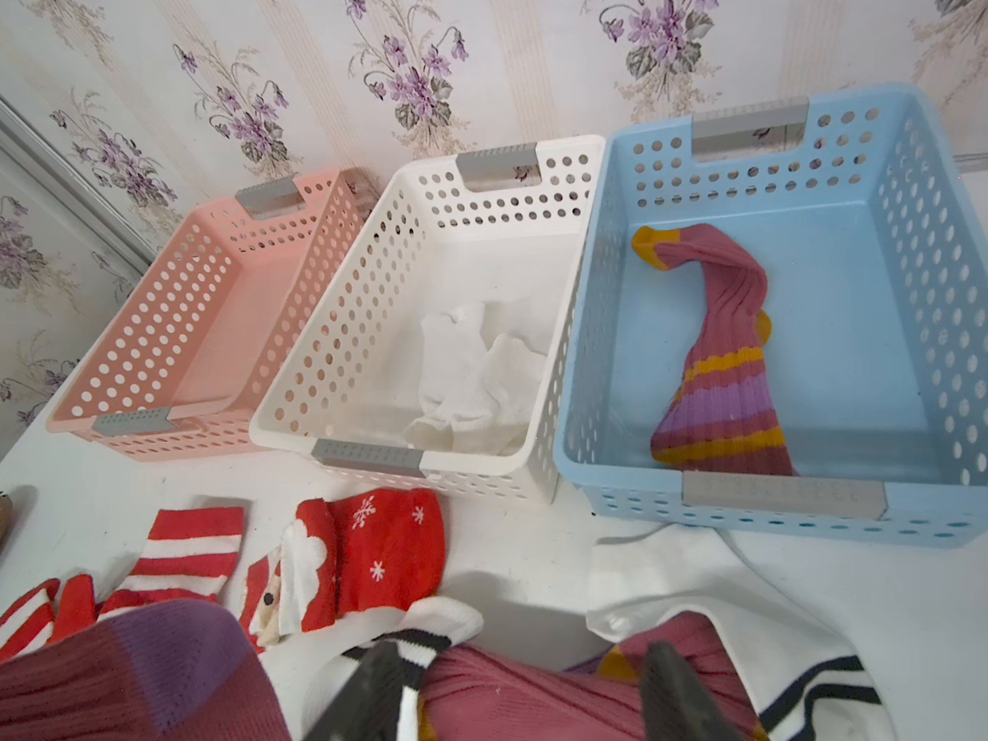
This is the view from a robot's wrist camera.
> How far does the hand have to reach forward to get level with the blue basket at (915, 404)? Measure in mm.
about 199 mm
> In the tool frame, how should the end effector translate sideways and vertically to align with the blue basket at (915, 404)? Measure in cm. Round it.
24 cm right, 5 cm down
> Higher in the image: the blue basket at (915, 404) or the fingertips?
the blue basket at (915, 404)
